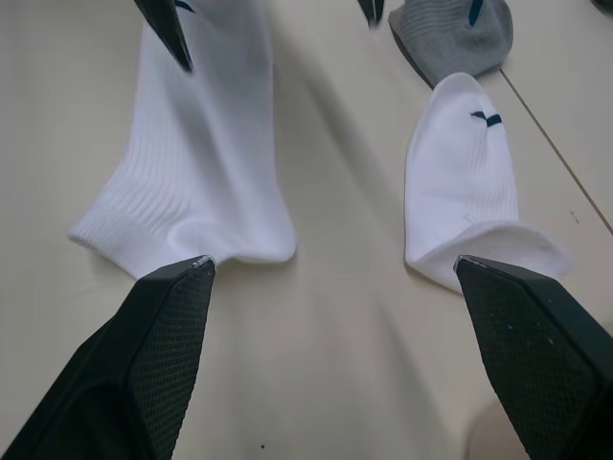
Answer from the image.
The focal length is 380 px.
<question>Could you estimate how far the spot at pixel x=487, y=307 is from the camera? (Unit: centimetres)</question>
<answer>Roughly 8.7 cm from the viewpoint.</answer>
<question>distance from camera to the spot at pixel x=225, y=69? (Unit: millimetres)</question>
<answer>That's 227 mm.</answer>
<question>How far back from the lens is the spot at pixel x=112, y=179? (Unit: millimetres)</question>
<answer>That's 175 mm.</answer>
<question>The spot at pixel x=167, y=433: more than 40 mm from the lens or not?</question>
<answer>Yes.</answer>
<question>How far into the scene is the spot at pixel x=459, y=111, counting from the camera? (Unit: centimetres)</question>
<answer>Somewhere near 24.8 cm.</answer>
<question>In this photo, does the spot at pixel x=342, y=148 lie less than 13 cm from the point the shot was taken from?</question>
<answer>No.</answer>
